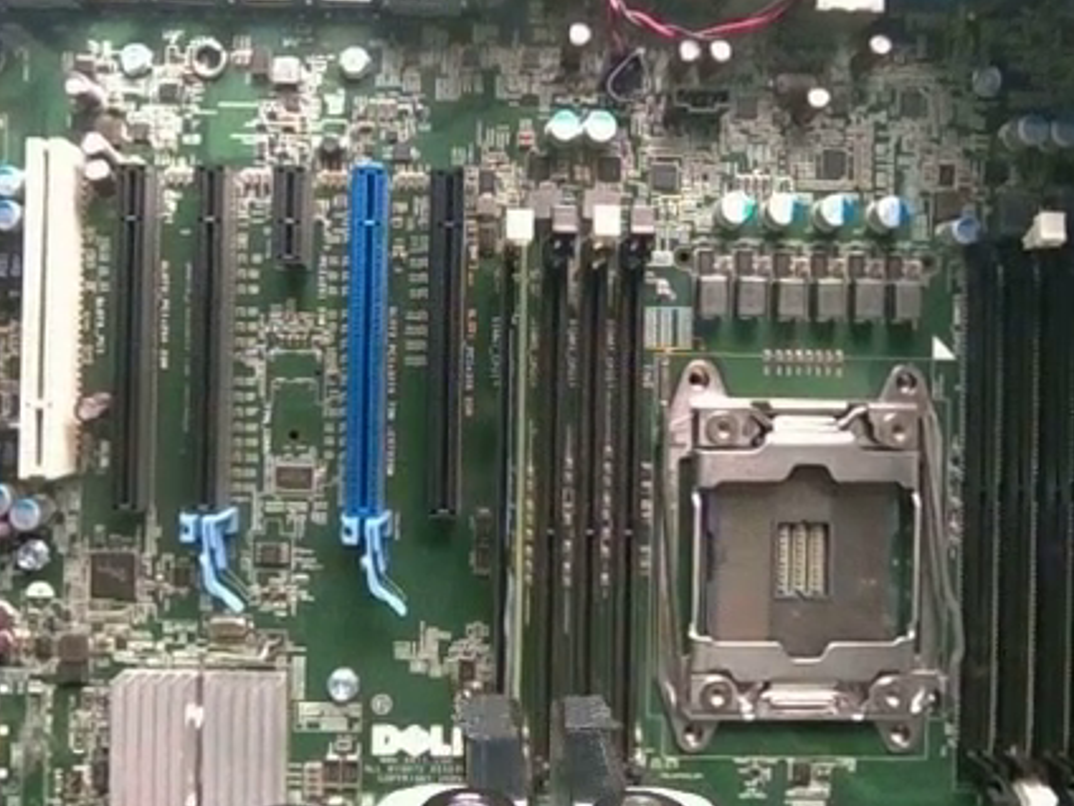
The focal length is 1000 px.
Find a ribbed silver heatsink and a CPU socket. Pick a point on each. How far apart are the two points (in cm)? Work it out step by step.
Ribbed silver heatsink: pixel (196, 748), depth: about 25.7 cm
CPU socket: pixel (799, 551), depth: about 26.6 cm
Offset across the image: about 16.6 cm
Depth offset = 26.6 - 25.7 = 0.9 cm
Distance = sqrt(offset across the image^2 + depth offset^2) = sqrt(16.6^2 + 0.9^2) = 16.6 cm
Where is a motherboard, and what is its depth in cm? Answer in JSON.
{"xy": [287, 416], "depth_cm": 26.6}
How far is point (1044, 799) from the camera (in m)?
0.25
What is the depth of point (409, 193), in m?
0.27
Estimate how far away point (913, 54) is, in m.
0.27
